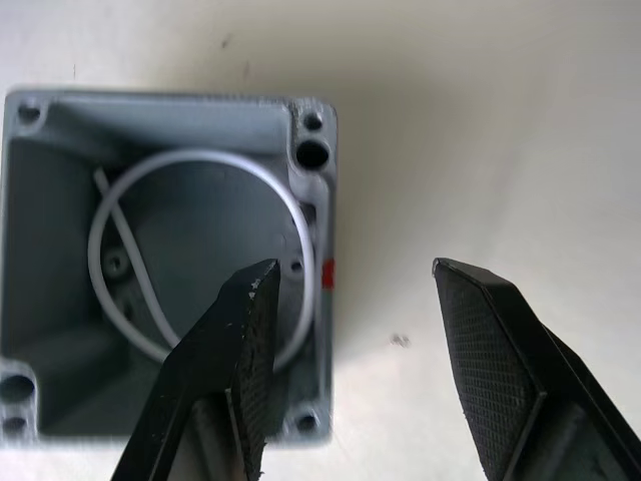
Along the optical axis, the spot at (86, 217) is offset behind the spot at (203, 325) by 4.3 centimetres.
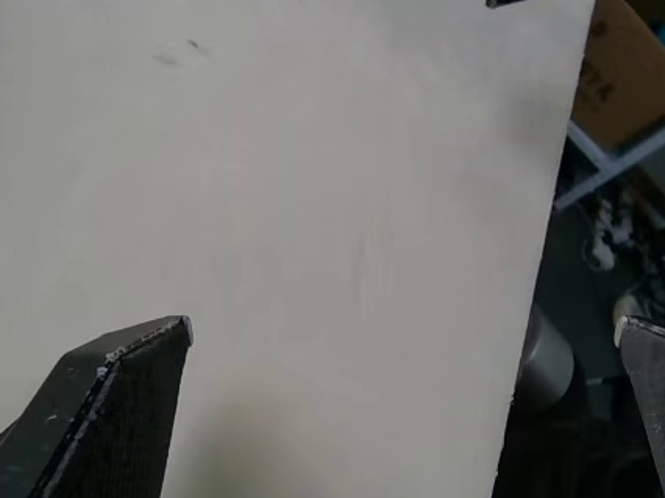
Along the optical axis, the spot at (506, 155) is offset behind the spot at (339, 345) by 9.4 centimetres.
